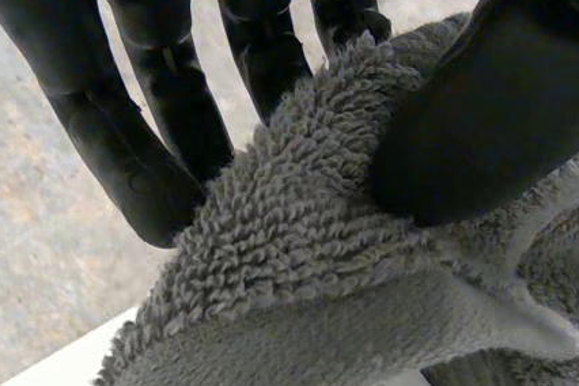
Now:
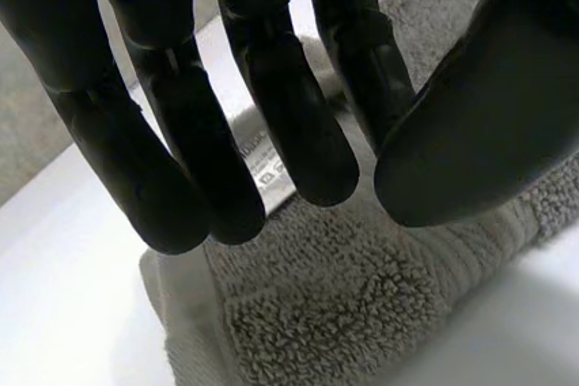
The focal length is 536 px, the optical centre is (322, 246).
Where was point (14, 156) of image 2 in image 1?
[69, 315]
